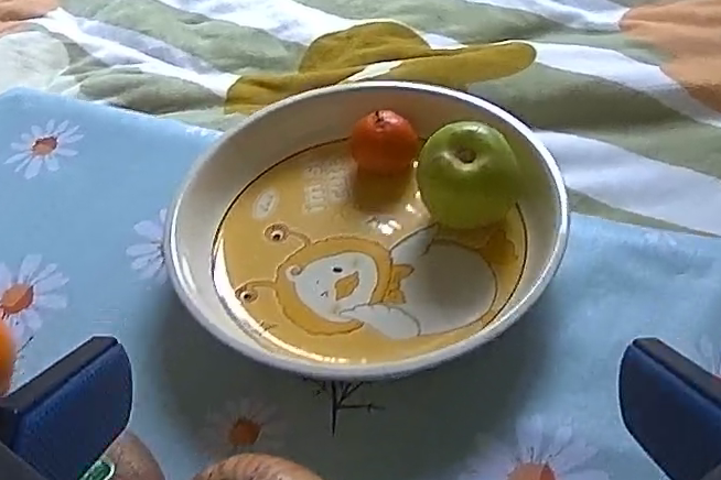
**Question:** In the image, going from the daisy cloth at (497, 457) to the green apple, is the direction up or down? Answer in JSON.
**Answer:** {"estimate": "up"}

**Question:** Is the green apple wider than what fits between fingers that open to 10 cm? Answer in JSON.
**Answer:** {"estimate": false}

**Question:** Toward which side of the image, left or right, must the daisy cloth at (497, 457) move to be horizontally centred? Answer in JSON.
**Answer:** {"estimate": "left"}

